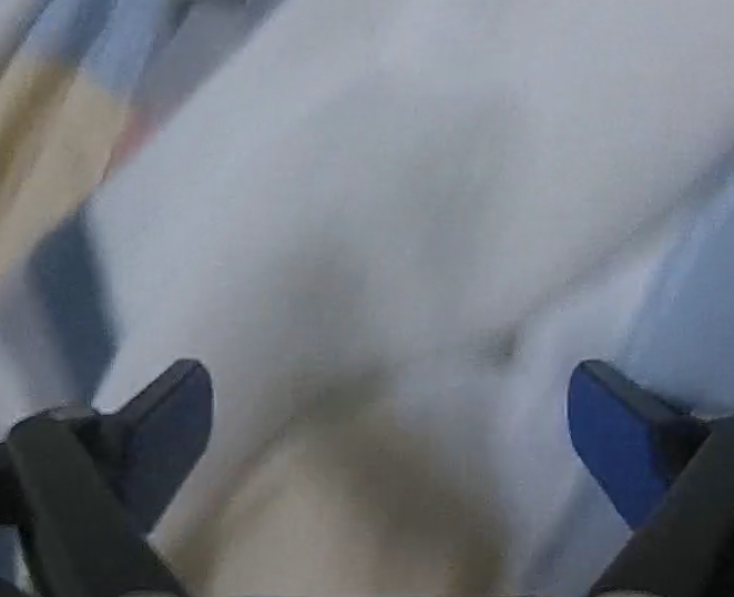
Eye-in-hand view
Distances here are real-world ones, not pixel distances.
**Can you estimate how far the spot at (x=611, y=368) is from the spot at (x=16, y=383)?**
23.2 centimeters

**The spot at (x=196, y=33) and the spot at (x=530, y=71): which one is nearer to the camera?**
the spot at (x=530, y=71)

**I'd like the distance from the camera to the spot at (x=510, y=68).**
18.3 centimeters

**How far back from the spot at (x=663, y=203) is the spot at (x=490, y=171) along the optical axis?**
3.4 centimeters

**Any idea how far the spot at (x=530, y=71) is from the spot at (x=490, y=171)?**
2.5 centimeters

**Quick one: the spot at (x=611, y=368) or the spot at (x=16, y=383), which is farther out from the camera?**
the spot at (x=16, y=383)

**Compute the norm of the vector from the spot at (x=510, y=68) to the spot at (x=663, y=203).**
5.3 centimeters

